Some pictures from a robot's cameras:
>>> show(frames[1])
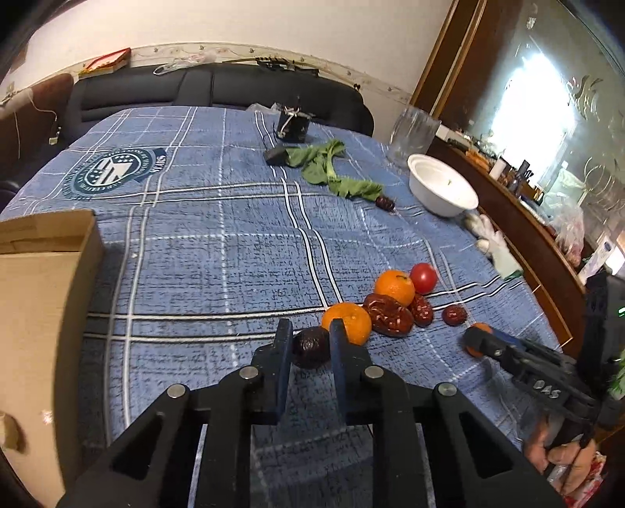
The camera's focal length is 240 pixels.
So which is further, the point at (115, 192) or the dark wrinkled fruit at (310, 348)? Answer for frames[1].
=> point at (115, 192)
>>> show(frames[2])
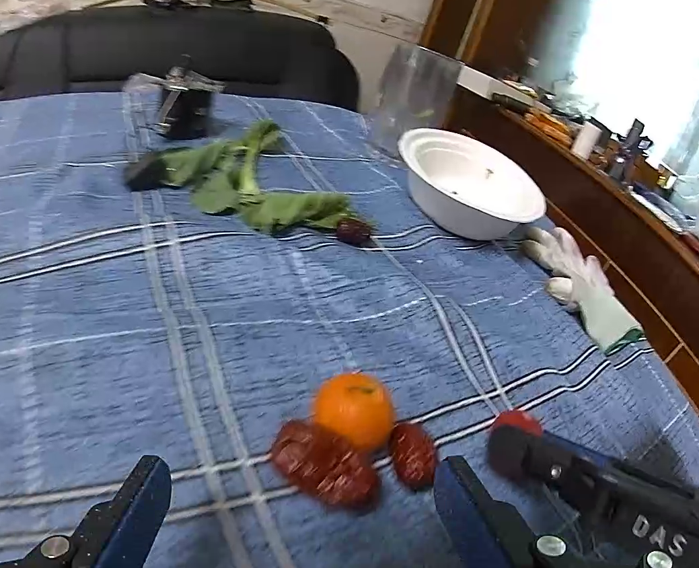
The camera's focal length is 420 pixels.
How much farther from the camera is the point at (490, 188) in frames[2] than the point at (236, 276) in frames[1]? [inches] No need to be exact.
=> 10
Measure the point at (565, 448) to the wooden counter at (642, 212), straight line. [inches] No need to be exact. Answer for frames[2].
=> 24
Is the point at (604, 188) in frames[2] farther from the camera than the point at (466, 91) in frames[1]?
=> No.
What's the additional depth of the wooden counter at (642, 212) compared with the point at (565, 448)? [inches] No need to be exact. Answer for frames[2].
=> 17
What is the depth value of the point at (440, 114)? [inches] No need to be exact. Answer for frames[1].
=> 35
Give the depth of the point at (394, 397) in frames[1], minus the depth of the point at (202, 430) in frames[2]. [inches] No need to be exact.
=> -3
